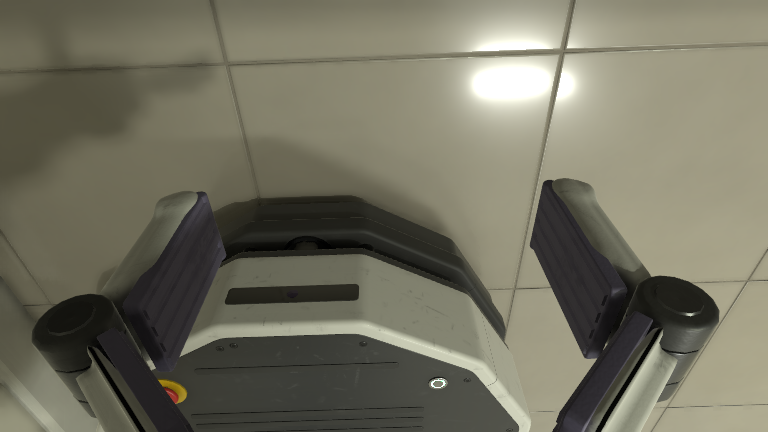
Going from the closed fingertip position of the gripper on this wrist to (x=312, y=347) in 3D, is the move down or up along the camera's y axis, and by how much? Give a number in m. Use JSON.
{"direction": "down", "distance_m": 0.135}

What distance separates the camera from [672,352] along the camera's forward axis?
89mm

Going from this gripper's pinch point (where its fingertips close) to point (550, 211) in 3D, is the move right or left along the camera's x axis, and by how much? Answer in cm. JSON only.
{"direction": "right", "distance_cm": 4.8}

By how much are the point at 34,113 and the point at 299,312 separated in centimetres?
44.3

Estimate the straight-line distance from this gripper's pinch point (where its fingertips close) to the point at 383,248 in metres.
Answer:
0.44

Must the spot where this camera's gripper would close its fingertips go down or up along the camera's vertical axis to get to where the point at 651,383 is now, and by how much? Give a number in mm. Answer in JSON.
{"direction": "down", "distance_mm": 31}

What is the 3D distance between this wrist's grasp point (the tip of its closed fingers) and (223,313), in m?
0.37

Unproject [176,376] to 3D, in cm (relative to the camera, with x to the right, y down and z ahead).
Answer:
(-22.5, 17.4, 48.5)

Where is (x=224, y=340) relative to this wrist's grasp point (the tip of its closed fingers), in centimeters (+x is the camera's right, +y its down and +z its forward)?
(-15.8, 12.5, 31.4)

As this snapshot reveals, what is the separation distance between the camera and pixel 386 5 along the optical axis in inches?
19.72

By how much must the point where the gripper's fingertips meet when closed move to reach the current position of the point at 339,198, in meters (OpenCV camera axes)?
(-0.063, -0.026, 0.519)

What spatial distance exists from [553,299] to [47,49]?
32.27 inches

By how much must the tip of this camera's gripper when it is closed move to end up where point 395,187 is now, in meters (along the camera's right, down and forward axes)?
(0.019, -0.042, 0.510)

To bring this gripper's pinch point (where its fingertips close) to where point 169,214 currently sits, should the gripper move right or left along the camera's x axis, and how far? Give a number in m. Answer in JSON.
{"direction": "left", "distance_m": 0.054}

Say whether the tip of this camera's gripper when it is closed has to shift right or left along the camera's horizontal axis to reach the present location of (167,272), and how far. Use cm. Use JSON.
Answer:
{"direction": "left", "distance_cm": 4.8}

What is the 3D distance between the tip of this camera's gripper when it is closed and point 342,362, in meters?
0.38

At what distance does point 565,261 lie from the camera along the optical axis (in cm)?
11.4

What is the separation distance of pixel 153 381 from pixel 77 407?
3.509ft

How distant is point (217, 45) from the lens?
0.52 meters

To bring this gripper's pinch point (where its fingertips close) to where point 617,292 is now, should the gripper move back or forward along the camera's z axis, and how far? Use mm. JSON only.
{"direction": "back", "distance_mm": 43}
